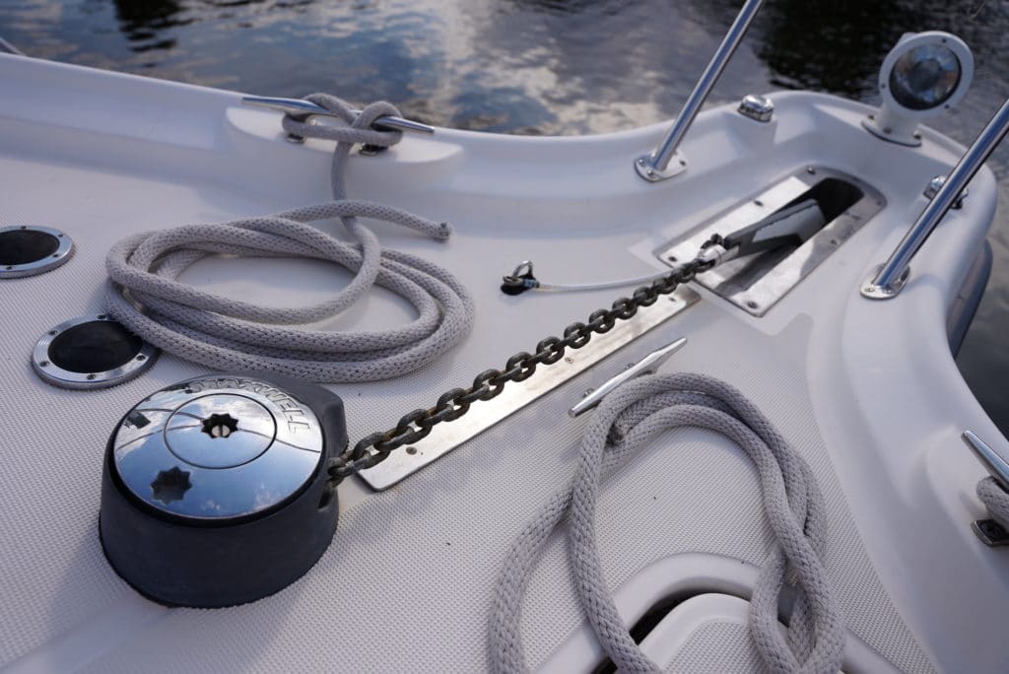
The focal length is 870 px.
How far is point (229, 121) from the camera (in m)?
1.06
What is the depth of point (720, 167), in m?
1.22
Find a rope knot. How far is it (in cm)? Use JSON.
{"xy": [346, 123], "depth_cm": 104.2}
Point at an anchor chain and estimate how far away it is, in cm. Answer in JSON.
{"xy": [516, 368], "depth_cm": 75.2}
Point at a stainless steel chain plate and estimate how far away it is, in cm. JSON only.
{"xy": [523, 391], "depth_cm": 80.9}
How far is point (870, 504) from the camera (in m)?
0.78
